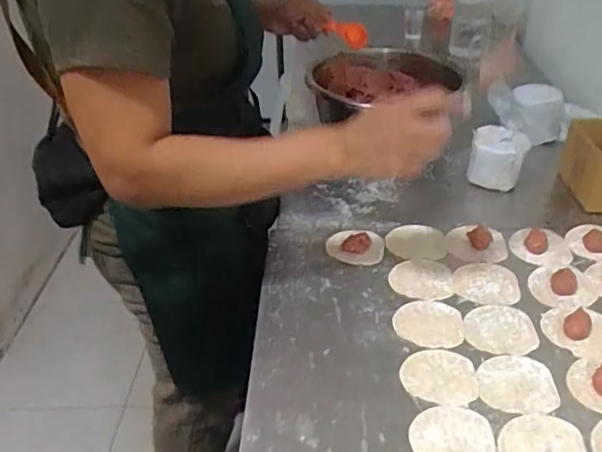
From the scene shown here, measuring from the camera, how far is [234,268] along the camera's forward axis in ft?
2.641

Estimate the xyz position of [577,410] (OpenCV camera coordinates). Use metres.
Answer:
(0.283, 0.189, 0.558)

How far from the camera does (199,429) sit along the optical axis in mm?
1036

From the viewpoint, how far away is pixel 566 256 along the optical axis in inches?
28.74

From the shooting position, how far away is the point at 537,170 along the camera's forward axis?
2.998 feet

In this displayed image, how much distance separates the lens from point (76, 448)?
4.738ft

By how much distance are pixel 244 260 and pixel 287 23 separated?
356mm

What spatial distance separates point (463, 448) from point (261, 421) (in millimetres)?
199

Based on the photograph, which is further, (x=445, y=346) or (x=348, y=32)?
(x=348, y=32)

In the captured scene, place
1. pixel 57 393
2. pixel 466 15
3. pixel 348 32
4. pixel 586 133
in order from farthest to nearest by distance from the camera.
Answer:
pixel 57 393, pixel 466 15, pixel 348 32, pixel 586 133

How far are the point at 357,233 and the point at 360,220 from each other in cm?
4.2

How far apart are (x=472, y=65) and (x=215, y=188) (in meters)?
0.855

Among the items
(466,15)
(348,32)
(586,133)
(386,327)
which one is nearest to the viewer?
(386,327)

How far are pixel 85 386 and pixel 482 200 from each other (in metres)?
1.190

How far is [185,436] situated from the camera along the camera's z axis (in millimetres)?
1047

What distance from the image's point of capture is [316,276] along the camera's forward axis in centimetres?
72.9

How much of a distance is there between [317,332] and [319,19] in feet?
1.591

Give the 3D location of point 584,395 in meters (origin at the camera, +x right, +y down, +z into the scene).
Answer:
(0.296, 0.177, 0.568)

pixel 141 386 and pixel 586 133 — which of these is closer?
pixel 586 133

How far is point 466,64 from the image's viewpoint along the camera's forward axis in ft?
4.069

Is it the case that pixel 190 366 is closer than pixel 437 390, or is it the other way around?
pixel 437 390

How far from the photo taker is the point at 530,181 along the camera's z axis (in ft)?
2.918

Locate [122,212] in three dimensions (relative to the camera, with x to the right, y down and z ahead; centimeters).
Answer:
(-22.7, -1.8, 74.2)
